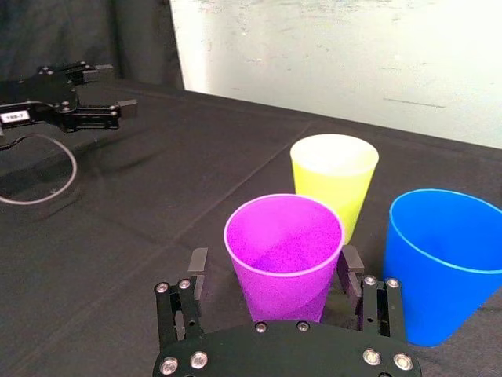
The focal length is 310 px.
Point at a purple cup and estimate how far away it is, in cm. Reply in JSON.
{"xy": [283, 237], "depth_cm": 20.6}
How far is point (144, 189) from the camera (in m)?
0.354
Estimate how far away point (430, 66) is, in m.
0.601
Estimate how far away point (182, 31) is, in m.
0.952
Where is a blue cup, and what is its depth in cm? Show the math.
Pixel: (443, 251)
Edge pixels: (443, 190), (443, 341)
Apparent size = 341 - 190 = 151 px
Actual size ≈ 8.9 cm
Distance from the camera = focal length × actual size / apparent size = 310 × 8.9 / 151 = 18.3 cm
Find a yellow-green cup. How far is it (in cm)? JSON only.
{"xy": [333, 165], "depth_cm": 25.5}
